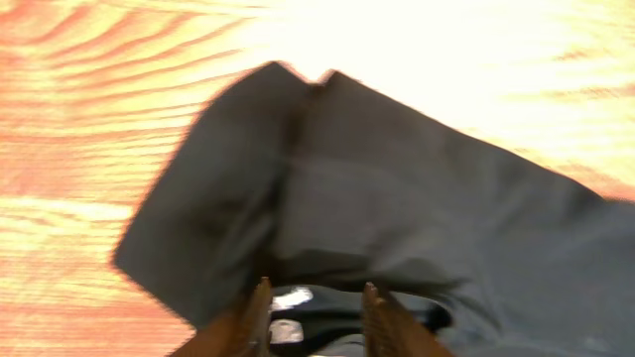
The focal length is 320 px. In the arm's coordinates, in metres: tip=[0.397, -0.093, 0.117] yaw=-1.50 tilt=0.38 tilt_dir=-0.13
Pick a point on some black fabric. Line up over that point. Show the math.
Black fabric: at (389, 202)
Spot straight below the gripper: (305, 227)
Gap right in the picture ~ 0.045 m
Gap up in the picture ~ 0.015 m
Picture right, in the arm's axes = (cos(yaw), sin(yaw)) = (cos(-1.50), sin(-1.50)) = (0.071, -0.997)
Picture up, in the arm's axes = (-sin(yaw), cos(yaw)) = (0.997, 0.071)
Move = gap right * picture right + gap up * picture up = 0.045 * (0.071, -0.997) + 0.015 * (0.997, 0.071) = (0.018, -0.044) m
New position = tip + move = (0.397, -0.093) + (0.018, -0.044) = (0.415, -0.137) m
Length of the move = sqrt(0.018**2 + (-0.044)**2) = 0.048 m
Lined up to begin with (within 0.02 m)? 0.048 >= 0.02, so no
